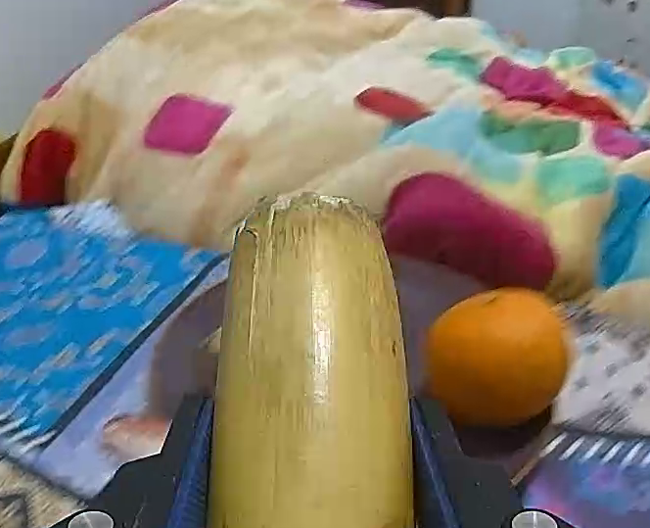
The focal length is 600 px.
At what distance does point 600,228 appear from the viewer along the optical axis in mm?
515

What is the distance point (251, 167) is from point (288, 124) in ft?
0.220

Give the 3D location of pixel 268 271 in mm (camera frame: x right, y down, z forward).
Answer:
(-11, 2, 120)

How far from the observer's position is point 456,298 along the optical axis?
0.336 m

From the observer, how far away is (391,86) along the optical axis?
28.35 inches

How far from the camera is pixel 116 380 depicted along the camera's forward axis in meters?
0.300

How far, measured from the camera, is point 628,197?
53.2cm

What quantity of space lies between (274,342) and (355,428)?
0.022 m

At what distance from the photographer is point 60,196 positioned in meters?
0.713

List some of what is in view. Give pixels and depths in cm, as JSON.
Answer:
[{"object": "blanket", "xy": [616, 164], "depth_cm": 57.1}]

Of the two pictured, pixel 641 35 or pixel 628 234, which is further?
pixel 641 35

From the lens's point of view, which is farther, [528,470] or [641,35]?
[641,35]

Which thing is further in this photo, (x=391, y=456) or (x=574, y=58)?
(x=574, y=58)

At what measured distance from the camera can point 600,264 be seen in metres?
0.508

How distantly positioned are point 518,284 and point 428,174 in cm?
11.9

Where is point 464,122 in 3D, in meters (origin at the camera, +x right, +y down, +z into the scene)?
(0.145, -0.146, 0.606)

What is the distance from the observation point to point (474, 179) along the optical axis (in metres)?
0.514

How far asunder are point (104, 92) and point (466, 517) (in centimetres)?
75.4
